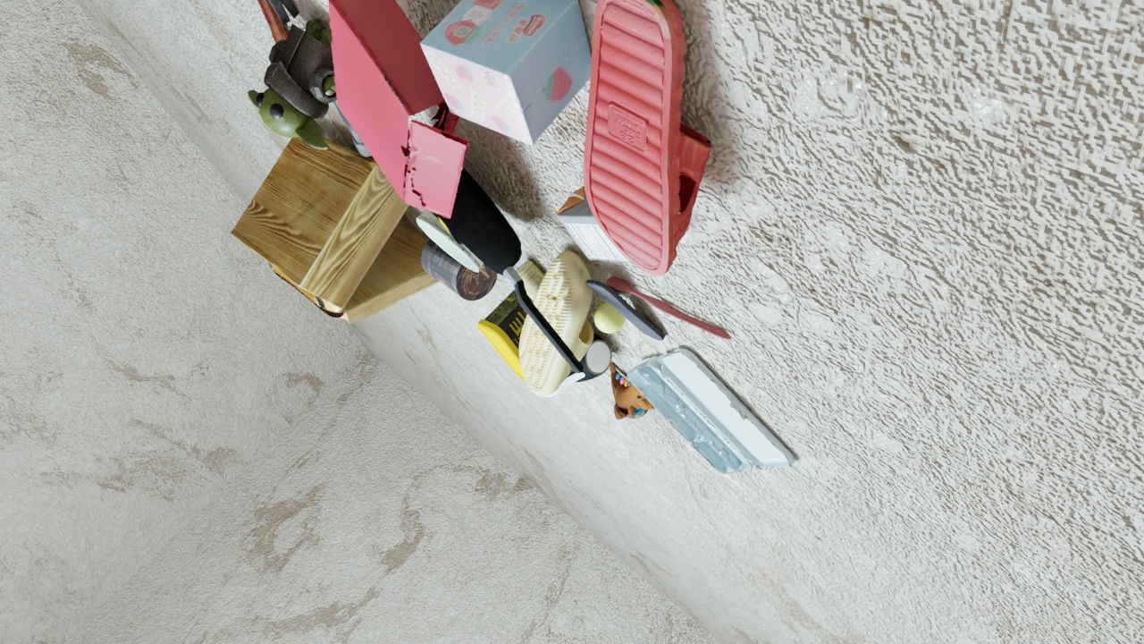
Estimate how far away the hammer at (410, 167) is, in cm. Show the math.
Edge pixels: (358, 103), (448, 220)
Real size across the line of sight ~ 20.3 cm
Size in the image = sqrt((448 - 358)**2 + (220 - 103)**2) = 148 px
Focal length ~ 820 px
Distance = focal length * real size / size in the image = 820 * 20.3 / 148 = 112.5 cm
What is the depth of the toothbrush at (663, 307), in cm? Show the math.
Edge pixels: (608, 279), (730, 338)
Real size across the line of sight ~ 15.5 cm
Size in the image = sqrt((730 - 608)**2 + (338 - 279)**2) = 136 px
Distance = focal length * real size / size in the image = 820 * 15.5 / 136 = 93.5 cm
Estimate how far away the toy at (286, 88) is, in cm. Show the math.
Edge pixels: (292, 26), (291, 138)
Real size across the line of sight ~ 14.6 cm
Size in the image = sqrt((292 - 291)**2 + (138 - 26)**2) = 112 px
Distance = focal length * real size / size in the image = 820 * 14.6 / 112 = 106.9 cm
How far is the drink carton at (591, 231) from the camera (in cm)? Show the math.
Edge pixels: (576, 189), (621, 261)
Real size across the line of sight ~ 8.5 cm
Size in the image = sqrt((621 - 576)**2 + (261 - 189)**2) = 85 px
Distance = focal length * real size / size in the image = 820 * 8.5 / 85 = 82.0 cm
